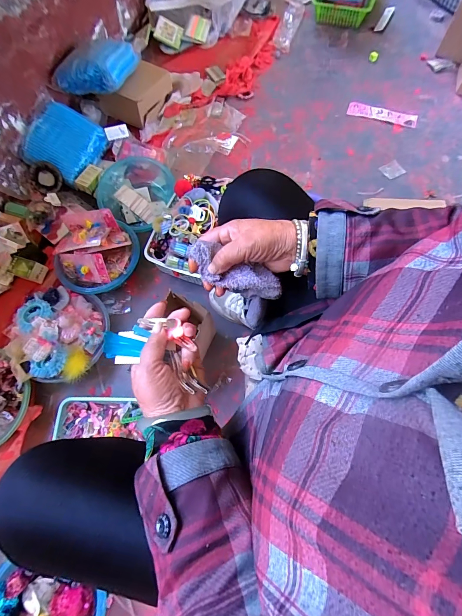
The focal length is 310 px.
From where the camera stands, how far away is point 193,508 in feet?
0.832

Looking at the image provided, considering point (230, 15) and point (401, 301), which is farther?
point (230, 15)

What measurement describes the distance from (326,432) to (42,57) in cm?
135.5

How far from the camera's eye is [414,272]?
0.731 ft

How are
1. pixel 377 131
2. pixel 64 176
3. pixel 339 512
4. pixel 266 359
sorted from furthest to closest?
pixel 377 131 → pixel 64 176 → pixel 266 359 → pixel 339 512

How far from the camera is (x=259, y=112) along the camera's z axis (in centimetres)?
113.9

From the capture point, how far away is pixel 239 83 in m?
1.157

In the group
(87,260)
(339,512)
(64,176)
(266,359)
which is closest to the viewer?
(339,512)

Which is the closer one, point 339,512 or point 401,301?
point 339,512

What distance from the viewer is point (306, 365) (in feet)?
0.761

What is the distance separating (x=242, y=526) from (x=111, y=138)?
45.50 inches

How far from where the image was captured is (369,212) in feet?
1.113

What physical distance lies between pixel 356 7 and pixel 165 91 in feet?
2.815

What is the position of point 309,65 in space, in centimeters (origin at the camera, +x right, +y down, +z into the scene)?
(30.6, -94.2, 120.4)

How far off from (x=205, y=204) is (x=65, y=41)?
85.4cm

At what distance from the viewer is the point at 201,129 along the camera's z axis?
1.088 m

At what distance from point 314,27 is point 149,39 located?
2.288ft

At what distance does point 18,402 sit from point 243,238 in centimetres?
71.4

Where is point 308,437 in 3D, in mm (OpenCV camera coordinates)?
(47, 79, 189)

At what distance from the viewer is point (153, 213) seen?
948 millimetres

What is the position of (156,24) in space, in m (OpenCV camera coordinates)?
(-0.308, -1.167, 1.274)

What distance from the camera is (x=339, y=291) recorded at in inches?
14.22

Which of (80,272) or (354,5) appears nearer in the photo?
(80,272)
